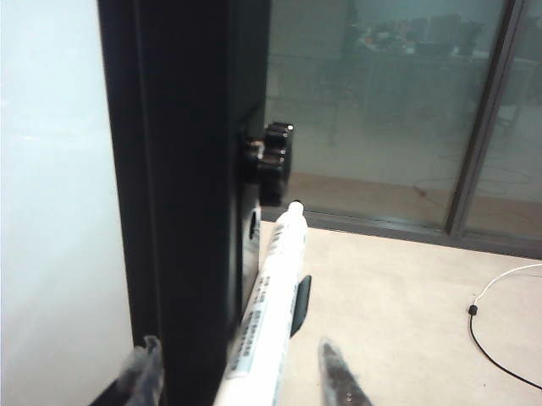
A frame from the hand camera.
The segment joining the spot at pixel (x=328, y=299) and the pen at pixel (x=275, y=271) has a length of 133.1 centimetres.
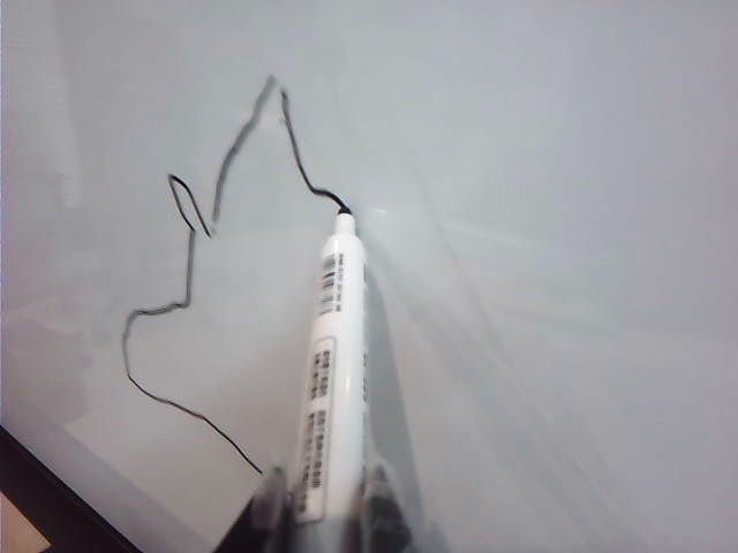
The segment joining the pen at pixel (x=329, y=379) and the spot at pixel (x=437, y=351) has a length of 7.2 centimetres.
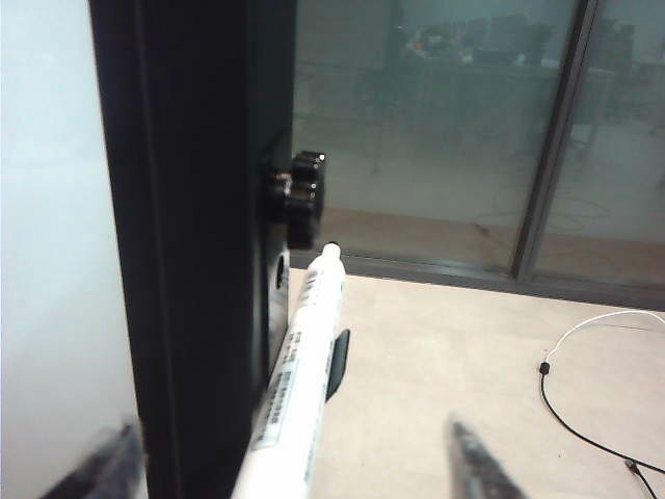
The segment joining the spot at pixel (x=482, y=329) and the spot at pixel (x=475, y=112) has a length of 73.7 centimetres.
